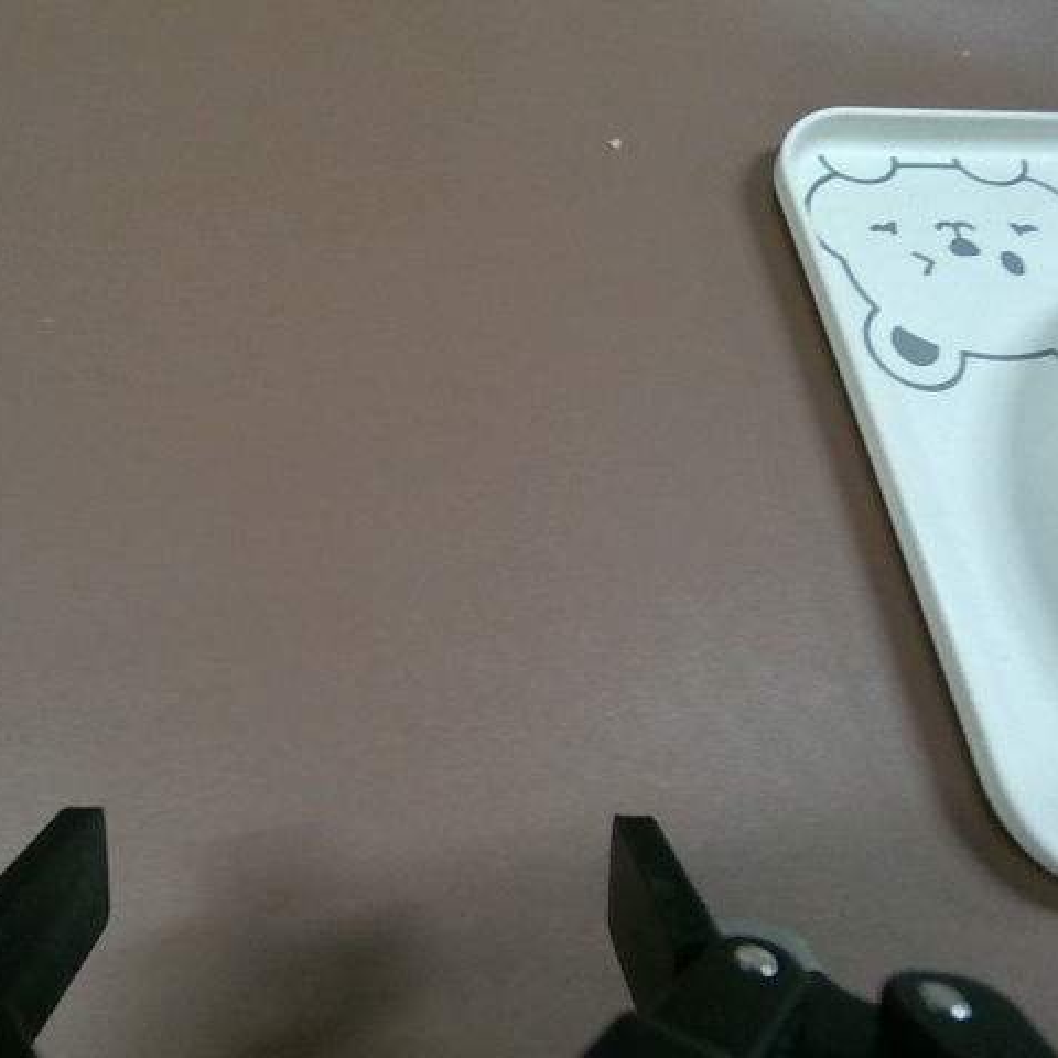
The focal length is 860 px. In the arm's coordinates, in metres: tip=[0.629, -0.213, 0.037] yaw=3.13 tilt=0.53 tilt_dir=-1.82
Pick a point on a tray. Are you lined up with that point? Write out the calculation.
Tray: at (953, 232)
Spot straight below the gripper: (350, 873)
Gap right in the picture ≈ 0.215 m
Gap up in the picture ≈ 0.212 m
Picture right, in the arm's axes = (cos(yaw), sin(yaw)) = (cos(3.13), sin(3.13)) = (-1.000, 0.012)
Picture up, in the arm's axes = (-sin(yaw), cos(yaw)) = (-0.012, -1.000)
Move = gap right × picture right + gap up × picture up = 0.215 × (-1.000, 0.012) + 0.212 × (-0.012, -1.000) = (-0.218, -0.209) m
New position = tip + move = (0.629, -0.213) + (-0.218, -0.209) = (0.411, -0.422) m
Distance to move = √((-0.218)² + (-0.209)²) = 0.302 m
Lined up (within 0.02 m)? 0.302 ≥ 0.02, so no
